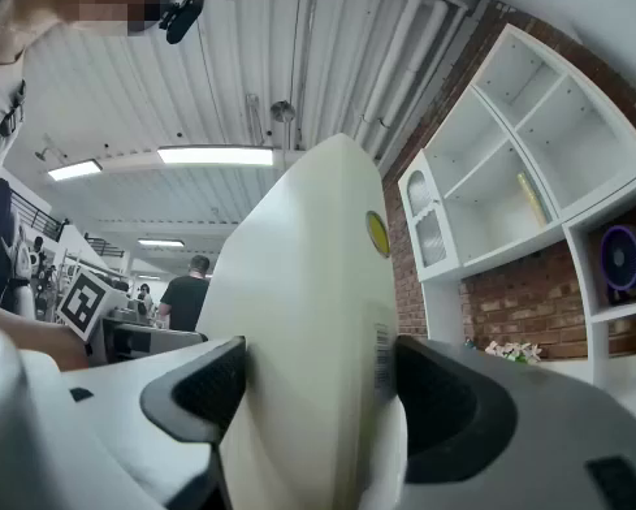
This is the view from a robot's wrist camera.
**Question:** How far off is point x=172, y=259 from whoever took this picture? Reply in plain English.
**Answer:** Seen from the camera, point x=172, y=259 lies at a depth of 4.714 m.

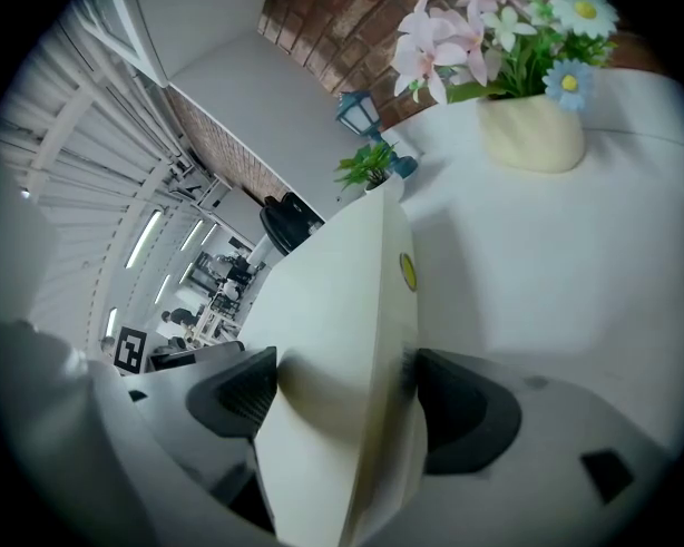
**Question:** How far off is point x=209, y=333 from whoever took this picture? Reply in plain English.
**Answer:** Seen from the camera, point x=209, y=333 lies at a depth of 2.336 m.

